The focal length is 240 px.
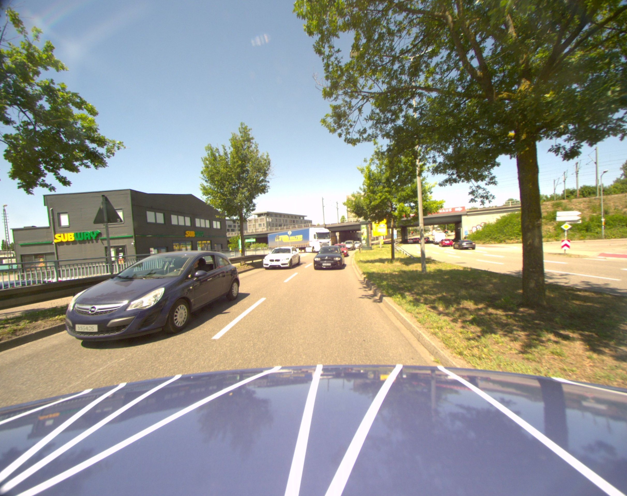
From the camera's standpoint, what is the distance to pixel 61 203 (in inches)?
812

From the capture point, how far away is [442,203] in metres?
13.9

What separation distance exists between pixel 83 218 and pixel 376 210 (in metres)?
24.1

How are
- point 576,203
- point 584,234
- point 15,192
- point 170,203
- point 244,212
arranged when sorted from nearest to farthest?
1. point 15,192
2. point 244,212
3. point 170,203
4. point 584,234
5. point 576,203

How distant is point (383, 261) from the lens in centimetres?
1804

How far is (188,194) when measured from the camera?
28.3 metres

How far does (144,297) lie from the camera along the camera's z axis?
408cm

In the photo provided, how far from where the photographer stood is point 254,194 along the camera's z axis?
50.5 feet

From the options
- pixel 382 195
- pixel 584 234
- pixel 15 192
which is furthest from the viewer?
pixel 584 234

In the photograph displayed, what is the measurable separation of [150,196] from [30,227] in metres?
10.3

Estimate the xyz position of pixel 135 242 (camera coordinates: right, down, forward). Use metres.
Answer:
(-15.02, -0.42, 20.37)

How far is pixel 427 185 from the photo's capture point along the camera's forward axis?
14364 mm

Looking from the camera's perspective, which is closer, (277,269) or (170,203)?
(277,269)

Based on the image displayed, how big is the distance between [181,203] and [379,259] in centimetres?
2244

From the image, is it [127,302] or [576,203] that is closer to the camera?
[127,302]

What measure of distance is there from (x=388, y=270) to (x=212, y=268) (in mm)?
9069

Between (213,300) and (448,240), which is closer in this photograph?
(213,300)

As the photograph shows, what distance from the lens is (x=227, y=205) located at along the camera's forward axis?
1416 cm

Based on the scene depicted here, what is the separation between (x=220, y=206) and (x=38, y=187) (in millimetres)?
8635

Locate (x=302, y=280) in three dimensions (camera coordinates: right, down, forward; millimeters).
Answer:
(-494, 1533, 11097)

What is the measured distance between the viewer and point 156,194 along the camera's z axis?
23198 millimetres

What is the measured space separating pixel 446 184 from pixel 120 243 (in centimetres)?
2444

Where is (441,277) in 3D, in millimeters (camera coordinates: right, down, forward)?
(5284, 1223, 9546)
